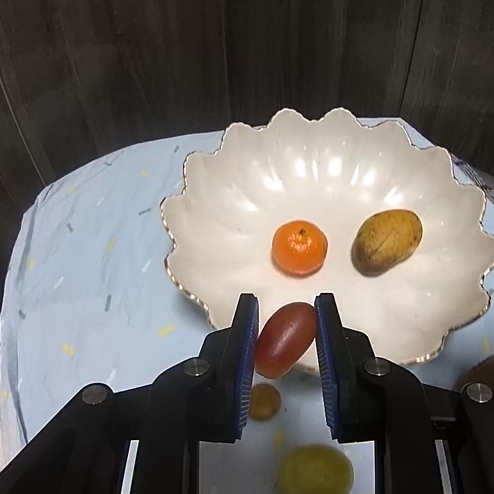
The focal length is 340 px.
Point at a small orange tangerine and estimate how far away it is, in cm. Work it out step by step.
Location: (300, 246)
Endpoints: (295, 277), (303, 220)
Apparent size = √((303 - 295)² + (277 - 220)²) = 58 px
Actual size ≈ 4.8 cm
Depth = focal length × actual size / apparent size = 340 × 4.8 / 58 = 28.1 cm
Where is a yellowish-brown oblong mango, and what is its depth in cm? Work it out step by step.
Location: (388, 240)
Endpoints: (371, 215), (399, 263)
Apparent size = √((399 - 371)² + (263 - 215)²) = 56 px
Actual size ≈ 4.9 cm
Depth = focal length × actual size / apparent size = 340 × 4.9 / 56 = 29.8 cm
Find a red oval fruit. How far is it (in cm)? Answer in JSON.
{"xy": [284, 339], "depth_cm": 10.5}
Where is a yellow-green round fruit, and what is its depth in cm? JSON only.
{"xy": [314, 476], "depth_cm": 15.2}
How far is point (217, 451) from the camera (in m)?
0.191
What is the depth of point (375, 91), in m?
0.517
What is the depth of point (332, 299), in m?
0.114
